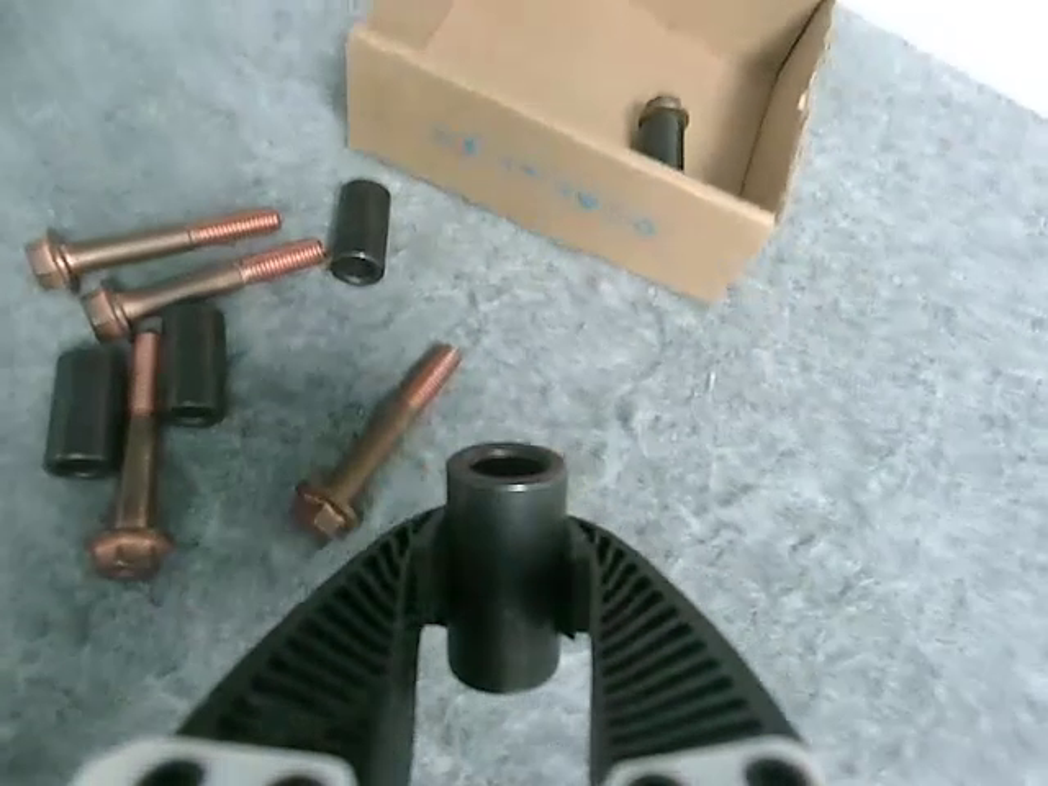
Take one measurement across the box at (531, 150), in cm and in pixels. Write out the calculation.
Real size ≈ 15.7 cm
Endpoints: (362, 150), (798, 150)
Size in the image = 798 - 362 = 436 px
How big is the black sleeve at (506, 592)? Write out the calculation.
Real size ≈ 4.1 cm
Endpoints: (500, 442), (511, 691)
Size in the image = √((511 - 500)² + (691 - 442)²) = 249 px
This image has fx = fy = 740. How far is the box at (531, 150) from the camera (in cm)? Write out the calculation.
Distance = focal length × real size / size in the image = 740 × 15.7 / 436 = 26.6 cm
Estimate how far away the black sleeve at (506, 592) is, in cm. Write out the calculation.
Distance = focal length × real size / size in the image = 740 × 4.1 / 249 = 12.2 cm
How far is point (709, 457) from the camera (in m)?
0.253
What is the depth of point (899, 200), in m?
0.332
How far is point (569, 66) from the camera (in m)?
0.321
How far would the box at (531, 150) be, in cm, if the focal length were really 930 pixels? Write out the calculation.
Distance = focal length × real size / size in the image = 930 × 15.7 / 436 = 33.5 cm
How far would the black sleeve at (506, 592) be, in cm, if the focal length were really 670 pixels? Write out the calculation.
Distance = focal length × real size / size in the image = 670 × 4.1 / 249 = 11.0 cm
